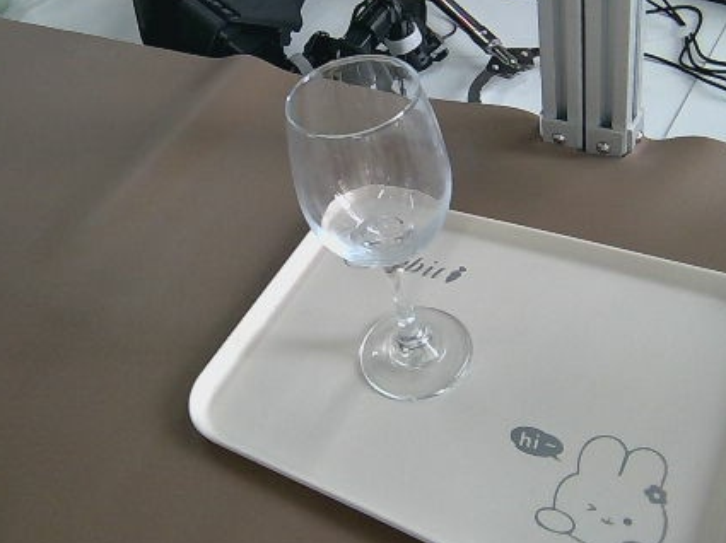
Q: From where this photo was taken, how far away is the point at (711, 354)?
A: 460 millimeters
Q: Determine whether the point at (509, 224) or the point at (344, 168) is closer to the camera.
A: The point at (344, 168)
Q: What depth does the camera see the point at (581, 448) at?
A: 437 millimeters
